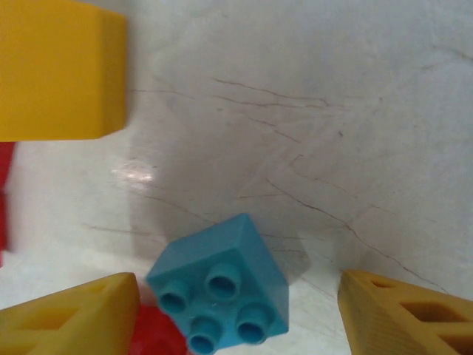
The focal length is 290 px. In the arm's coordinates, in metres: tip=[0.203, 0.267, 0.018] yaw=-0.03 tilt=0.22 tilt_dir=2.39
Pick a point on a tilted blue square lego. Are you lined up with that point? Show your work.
Tilted blue square lego: pixel (222, 292)
Going straight down, the gripper lands at: (237, 288)
Offset right in the picture ~ -0.001 m
Offset up in the picture ~ 0.009 m
Picture right, in the arm's axes = (cos(yaw), sin(yaw)) = (cos(-0.03), sin(-0.03)) = (1.000, -0.030)
Picture up, in the arm's axes = (-sin(yaw), cos(yaw)) = (0.030, 1.000)
Move = offset right * picture right + offset up * picture up = -0.001 * (1.000, -0.030) + 0.009 * (0.030, 1.000) = (-0.001, 0.009) m
New position = tip + move = (0.203, 0.267) + (-0.001, 0.009) = (0.202, 0.276) m
Distance to move = sqrt((-0.001)**2 + 0.009**2) = 0.009 m
Lined up (within 0.02 m)? 0.009 < 0.02, so yes
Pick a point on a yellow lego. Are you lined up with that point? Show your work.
Yellow lego: pixel (60, 71)
Going straight down, the gripper lands at: (237, 288)
Offset right in the picture ~ -0.039 m
Offset up in the picture ~ 0.066 m
Picture right, in the arm's axes = (cos(yaw), sin(yaw)) = (cos(-0.03), sin(-0.03)) = (1.000, -0.030)
Picture up, in the arm's axes = (-sin(yaw), cos(yaw)) = (0.030, 1.000)
Move = offset right * picture right + offset up * picture up = -0.039 * (1.000, -0.030) + 0.066 * (0.030, 1.000) = (-0.037, 0.067) m
New position = tip + move = (0.203, 0.267) + (-0.037, 0.067) = (0.166, 0.334) m
Distance to move = sqrt((-0.037)**2 + 0.067**2) = 0.077 m
Lined up (within 0.02 m)? 0.077 >= 0.02, so no
